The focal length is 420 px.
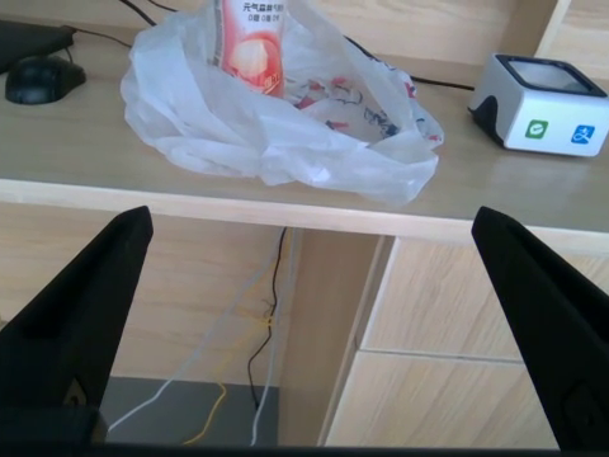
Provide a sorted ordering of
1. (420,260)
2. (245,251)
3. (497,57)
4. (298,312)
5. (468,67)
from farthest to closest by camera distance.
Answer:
(245,251) → (298,312) → (468,67) → (497,57) → (420,260)

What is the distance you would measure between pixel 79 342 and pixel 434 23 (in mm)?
734

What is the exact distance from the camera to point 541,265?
0.107 m

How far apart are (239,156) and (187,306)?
763 millimetres

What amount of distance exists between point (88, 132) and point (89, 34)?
1.117ft

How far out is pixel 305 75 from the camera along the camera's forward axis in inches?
19.55

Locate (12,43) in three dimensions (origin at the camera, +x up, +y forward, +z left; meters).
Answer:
(0.220, 0.479, 0.348)

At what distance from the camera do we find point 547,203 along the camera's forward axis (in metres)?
0.331

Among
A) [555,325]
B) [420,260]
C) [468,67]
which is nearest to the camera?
[555,325]

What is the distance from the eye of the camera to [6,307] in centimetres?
97.0

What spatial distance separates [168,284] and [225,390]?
369 mm

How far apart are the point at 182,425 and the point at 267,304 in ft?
1.335

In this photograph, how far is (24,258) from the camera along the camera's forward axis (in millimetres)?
884

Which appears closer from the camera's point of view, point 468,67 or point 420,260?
point 420,260

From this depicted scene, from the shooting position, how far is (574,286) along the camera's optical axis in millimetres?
98

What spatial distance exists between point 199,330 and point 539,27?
0.903 metres

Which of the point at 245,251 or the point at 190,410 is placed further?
the point at 190,410

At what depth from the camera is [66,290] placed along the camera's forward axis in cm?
8.6

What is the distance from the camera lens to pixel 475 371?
1.306ft

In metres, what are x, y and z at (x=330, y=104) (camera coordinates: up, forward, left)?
(0.129, 0.440, -0.026)

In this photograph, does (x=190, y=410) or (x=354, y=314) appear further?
(x=190, y=410)

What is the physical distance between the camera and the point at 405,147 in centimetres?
30.6

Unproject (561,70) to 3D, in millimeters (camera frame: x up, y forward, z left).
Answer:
(164, 449, -267)
